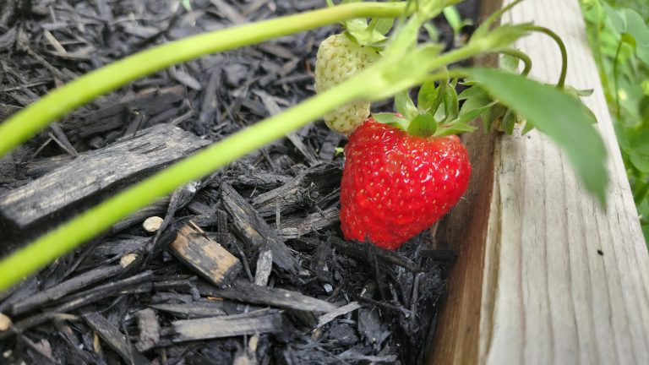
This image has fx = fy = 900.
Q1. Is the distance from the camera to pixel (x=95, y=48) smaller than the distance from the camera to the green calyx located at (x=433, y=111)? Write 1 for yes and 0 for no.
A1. 0

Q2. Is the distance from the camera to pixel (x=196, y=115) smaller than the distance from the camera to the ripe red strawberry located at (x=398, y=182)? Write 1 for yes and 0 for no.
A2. 0

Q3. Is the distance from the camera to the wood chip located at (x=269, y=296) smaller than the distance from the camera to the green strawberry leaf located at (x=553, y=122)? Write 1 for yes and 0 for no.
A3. 0

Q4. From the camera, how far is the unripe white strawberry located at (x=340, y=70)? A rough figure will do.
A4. 27 centimetres

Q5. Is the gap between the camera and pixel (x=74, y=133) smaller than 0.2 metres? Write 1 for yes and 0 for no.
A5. 0

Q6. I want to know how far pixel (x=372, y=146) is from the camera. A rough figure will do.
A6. 26 centimetres

